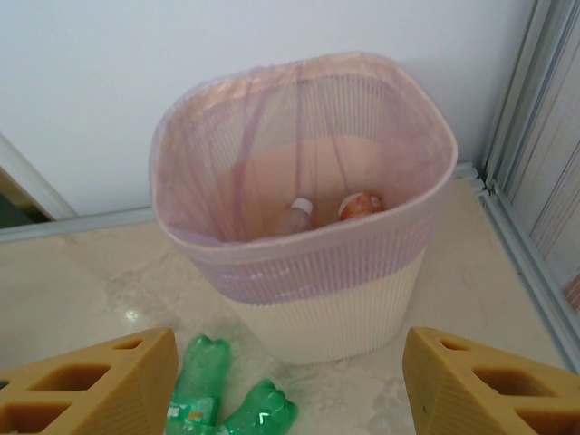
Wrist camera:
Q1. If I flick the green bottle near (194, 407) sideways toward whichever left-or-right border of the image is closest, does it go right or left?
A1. left

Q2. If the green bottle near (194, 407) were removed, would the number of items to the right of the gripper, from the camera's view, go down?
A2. no

